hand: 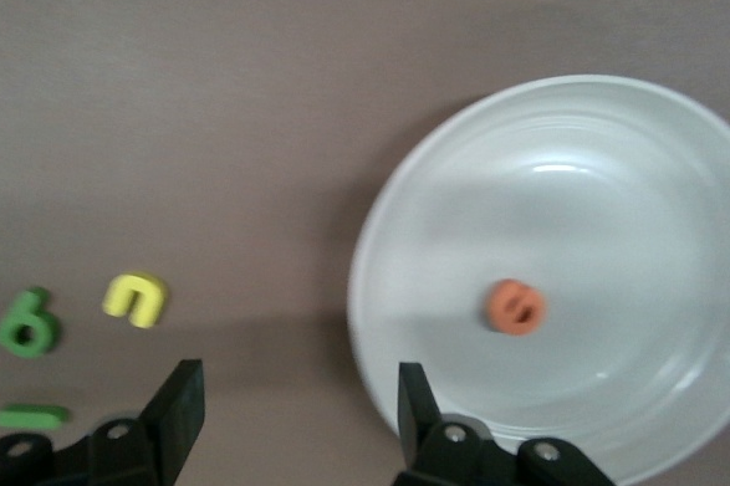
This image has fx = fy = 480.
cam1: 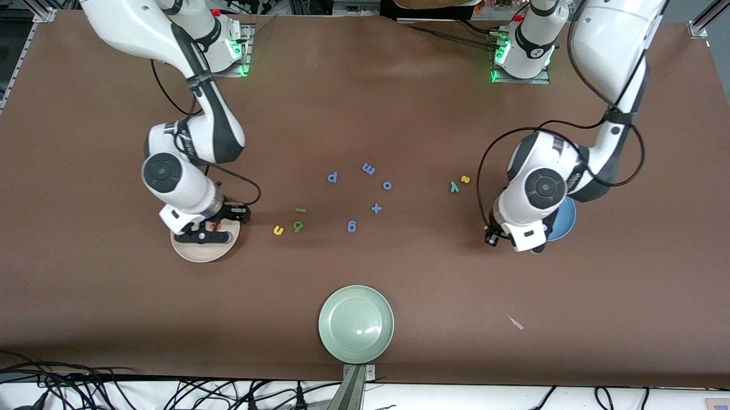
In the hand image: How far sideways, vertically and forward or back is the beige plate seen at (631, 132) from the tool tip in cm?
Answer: right: 14.7, up: 8.8 and forward: 6.5
